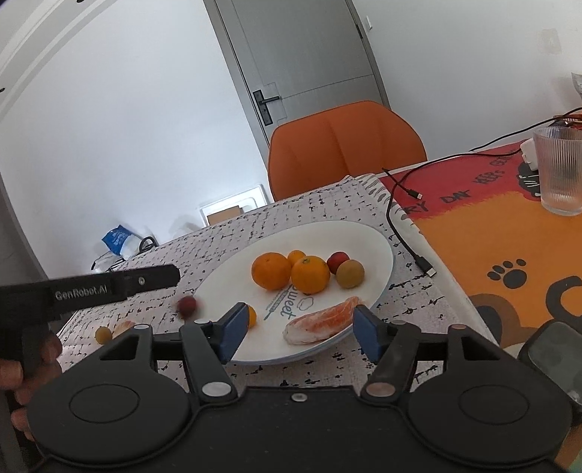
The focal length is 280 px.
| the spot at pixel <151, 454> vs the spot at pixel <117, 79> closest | spot at pixel <151, 454> |
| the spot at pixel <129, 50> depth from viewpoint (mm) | 1379 |
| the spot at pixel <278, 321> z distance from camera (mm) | 251 |
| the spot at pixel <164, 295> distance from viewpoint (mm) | 384 |
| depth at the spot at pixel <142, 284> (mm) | 156 |
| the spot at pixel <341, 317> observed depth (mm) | 197 |
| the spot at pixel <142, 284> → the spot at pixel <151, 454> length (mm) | 140 |
